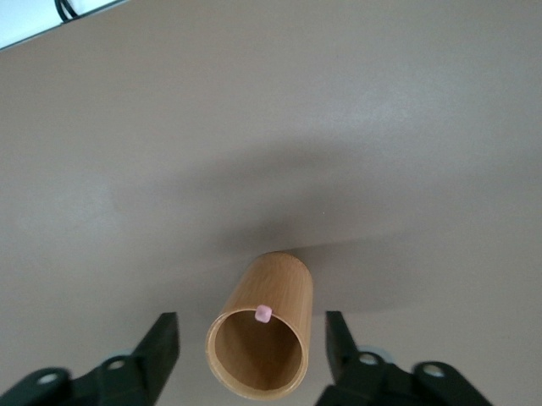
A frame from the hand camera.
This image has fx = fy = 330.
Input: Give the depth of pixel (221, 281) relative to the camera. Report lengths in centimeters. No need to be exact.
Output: 39
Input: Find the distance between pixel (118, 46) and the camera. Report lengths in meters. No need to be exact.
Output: 0.36
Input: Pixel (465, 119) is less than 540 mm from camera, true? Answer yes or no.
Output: Yes
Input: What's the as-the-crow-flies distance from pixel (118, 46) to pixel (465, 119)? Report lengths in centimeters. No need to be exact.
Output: 37
